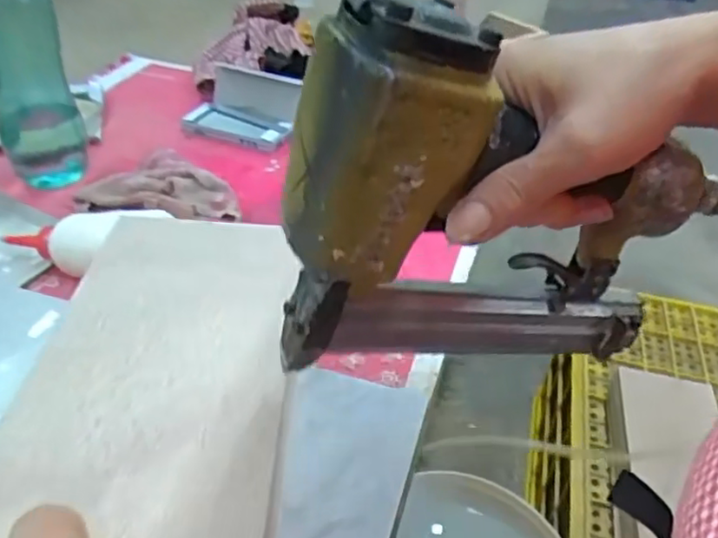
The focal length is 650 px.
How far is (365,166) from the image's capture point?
222 millimetres

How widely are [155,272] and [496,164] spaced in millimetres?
217

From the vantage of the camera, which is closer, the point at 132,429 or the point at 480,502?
the point at 132,429

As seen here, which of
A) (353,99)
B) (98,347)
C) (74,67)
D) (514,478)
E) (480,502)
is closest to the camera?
(353,99)

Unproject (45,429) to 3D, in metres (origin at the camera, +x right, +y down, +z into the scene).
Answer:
(-0.139, 0.071, 0.287)

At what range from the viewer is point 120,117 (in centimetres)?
76.3

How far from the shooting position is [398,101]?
209 millimetres

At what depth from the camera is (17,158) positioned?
2.195 ft

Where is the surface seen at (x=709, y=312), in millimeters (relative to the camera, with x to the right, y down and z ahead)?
(622, 78, 1151)

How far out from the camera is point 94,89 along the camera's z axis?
2.700 feet

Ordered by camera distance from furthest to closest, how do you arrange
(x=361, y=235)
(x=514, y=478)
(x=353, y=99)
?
1. (x=514, y=478)
2. (x=361, y=235)
3. (x=353, y=99)

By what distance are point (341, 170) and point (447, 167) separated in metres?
0.039

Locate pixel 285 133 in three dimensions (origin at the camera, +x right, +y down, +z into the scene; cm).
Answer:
(-8.5, -15.6, 74.6)

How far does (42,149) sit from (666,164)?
2.005ft

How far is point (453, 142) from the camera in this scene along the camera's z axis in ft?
0.748

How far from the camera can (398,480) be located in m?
0.386

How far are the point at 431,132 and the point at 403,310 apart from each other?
105 millimetres

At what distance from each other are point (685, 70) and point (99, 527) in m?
0.289

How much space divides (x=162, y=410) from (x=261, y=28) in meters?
0.748

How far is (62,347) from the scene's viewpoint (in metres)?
0.327

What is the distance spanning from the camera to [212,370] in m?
0.324

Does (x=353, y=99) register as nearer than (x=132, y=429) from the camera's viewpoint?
Yes

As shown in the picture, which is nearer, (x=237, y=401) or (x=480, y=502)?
(x=237, y=401)
